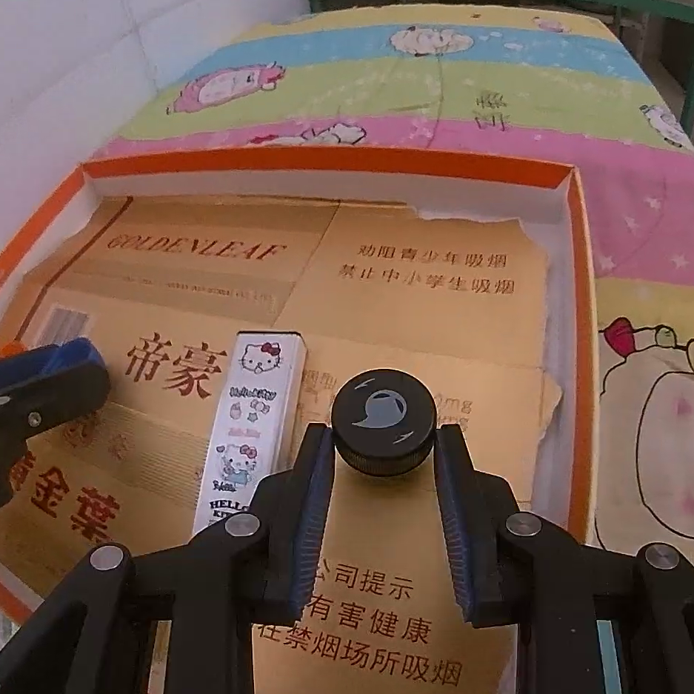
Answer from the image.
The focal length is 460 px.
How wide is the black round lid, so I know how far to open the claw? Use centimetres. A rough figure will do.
3 centimetres
